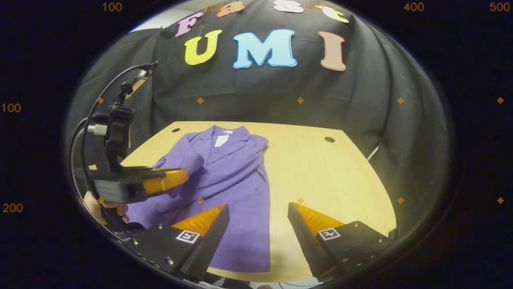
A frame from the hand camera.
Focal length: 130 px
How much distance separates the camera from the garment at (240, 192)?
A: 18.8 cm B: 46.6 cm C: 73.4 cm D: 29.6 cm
D
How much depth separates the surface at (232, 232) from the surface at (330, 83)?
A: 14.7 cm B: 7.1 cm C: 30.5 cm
C
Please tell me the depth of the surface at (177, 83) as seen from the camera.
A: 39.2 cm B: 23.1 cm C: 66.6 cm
C
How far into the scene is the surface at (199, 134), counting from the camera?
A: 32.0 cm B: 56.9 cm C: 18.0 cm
B
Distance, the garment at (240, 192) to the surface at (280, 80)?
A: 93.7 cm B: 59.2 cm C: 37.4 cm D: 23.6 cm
B
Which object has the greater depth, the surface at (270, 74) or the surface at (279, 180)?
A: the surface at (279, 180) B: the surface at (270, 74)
B
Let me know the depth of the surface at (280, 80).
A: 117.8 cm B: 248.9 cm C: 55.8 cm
C
